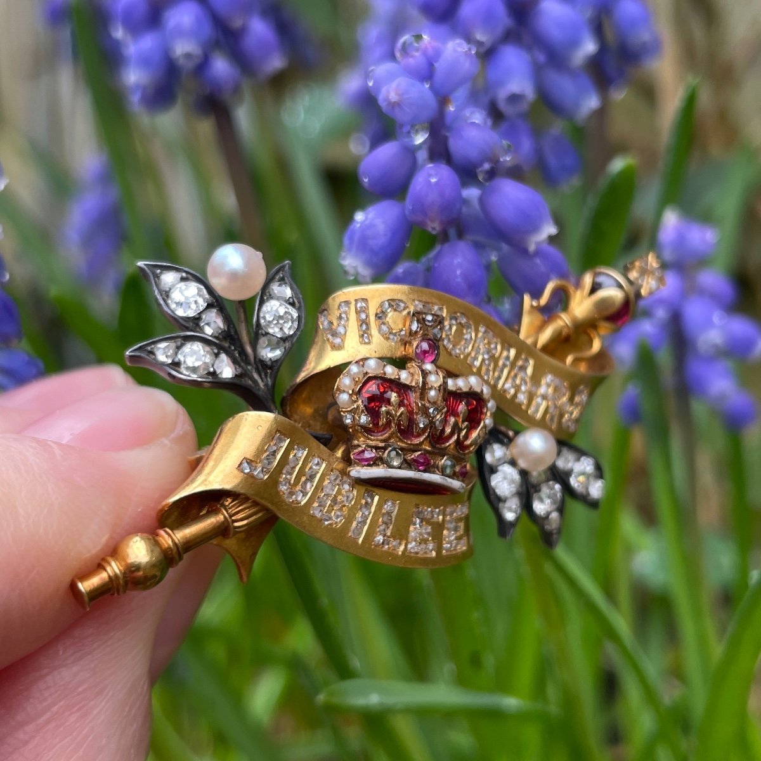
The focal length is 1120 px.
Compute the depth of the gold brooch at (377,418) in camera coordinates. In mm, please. 84 mm.
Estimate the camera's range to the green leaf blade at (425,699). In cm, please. 9.6 cm.
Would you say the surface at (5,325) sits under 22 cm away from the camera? Yes.
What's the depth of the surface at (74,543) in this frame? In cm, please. 8.0 cm.
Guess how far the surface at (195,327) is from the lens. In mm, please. 83 mm.
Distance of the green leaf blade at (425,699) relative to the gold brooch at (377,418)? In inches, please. 1.1 in.
